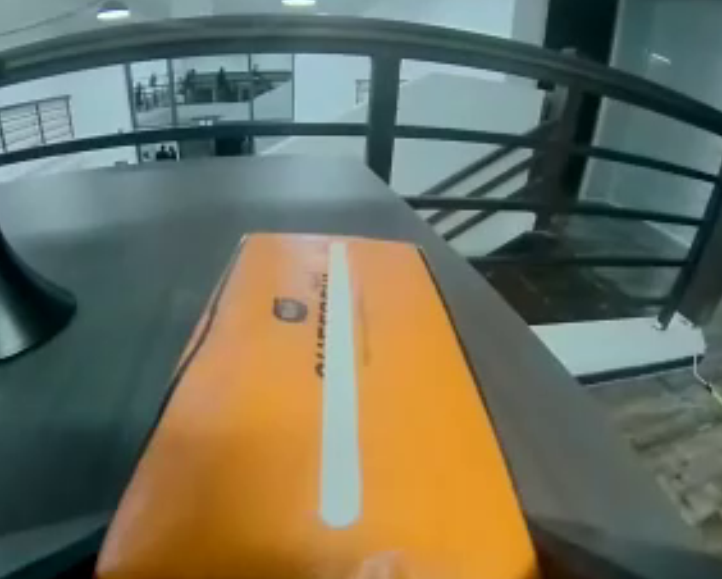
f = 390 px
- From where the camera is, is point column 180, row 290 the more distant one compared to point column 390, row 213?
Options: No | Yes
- No
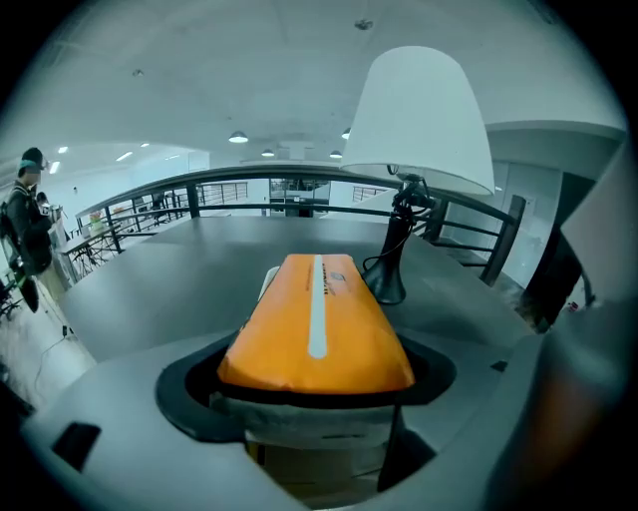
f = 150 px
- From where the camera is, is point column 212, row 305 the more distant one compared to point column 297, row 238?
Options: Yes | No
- No
